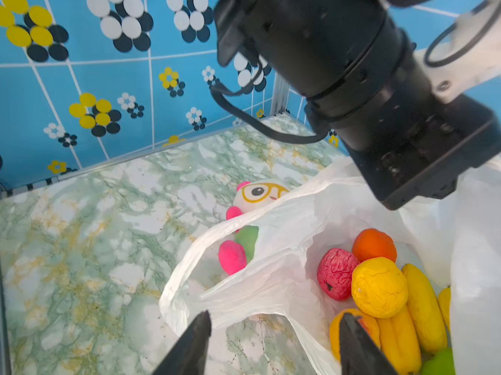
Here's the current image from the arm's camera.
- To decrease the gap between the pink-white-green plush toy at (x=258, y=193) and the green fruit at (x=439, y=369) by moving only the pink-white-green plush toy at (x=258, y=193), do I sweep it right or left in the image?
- right
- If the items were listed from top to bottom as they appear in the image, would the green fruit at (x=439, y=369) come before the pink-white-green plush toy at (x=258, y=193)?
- no
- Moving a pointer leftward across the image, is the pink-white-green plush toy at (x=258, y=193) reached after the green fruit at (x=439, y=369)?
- yes
